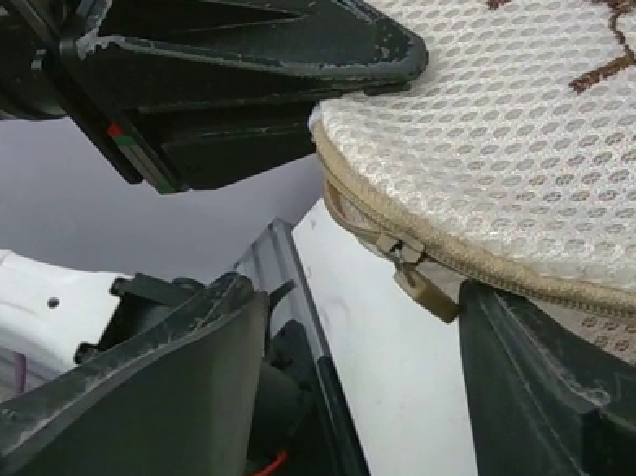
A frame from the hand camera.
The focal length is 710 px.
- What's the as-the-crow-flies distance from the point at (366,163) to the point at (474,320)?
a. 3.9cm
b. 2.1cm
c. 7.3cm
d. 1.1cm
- a
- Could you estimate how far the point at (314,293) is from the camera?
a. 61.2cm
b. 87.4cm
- a
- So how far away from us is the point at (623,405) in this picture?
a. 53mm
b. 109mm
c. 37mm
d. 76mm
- d
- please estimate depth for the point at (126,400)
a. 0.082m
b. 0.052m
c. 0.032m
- a
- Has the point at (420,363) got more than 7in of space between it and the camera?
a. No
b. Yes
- b
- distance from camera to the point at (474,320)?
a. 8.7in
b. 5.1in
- b
